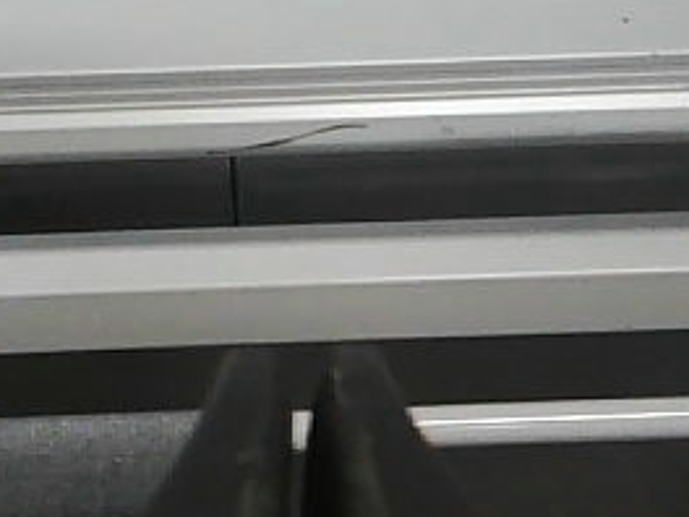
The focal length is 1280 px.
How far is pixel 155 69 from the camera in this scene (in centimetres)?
24.4

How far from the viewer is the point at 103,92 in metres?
0.245

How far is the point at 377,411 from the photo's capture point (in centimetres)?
10.1

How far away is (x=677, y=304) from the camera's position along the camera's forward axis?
0.290m

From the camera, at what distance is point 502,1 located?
0.789ft

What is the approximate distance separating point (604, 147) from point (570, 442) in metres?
0.094

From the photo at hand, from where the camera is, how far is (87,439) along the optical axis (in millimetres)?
313

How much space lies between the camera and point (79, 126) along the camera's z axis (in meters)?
0.249

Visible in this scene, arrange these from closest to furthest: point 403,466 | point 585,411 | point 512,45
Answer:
point 403,466, point 512,45, point 585,411

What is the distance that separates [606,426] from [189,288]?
0.111 m

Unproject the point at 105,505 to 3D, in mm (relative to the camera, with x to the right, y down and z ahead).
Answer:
(-59, 59, 326)

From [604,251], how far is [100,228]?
10.9cm

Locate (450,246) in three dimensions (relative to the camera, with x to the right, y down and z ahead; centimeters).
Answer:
(2.3, -0.3, 28.5)

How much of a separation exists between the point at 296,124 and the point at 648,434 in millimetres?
130

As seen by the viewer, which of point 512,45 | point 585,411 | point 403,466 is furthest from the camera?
point 585,411

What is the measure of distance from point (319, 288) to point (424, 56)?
60 mm

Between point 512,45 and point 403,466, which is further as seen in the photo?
point 512,45

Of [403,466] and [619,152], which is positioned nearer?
[403,466]

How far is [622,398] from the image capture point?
0.313 meters

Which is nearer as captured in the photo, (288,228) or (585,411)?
(288,228)

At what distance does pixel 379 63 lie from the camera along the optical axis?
0.247 m

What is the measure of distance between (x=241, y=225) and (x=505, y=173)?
56 mm

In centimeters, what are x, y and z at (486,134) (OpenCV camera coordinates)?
(2.8, -2.5, 25.7)
